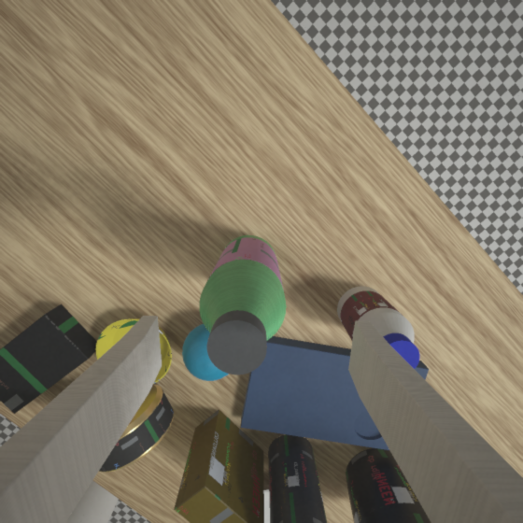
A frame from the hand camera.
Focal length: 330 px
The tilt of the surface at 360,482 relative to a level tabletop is 85 degrees.
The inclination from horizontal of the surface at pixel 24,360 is 0 degrees.
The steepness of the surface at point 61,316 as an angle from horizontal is 90 degrees.
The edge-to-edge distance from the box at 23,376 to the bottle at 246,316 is 15.9 centimeters.
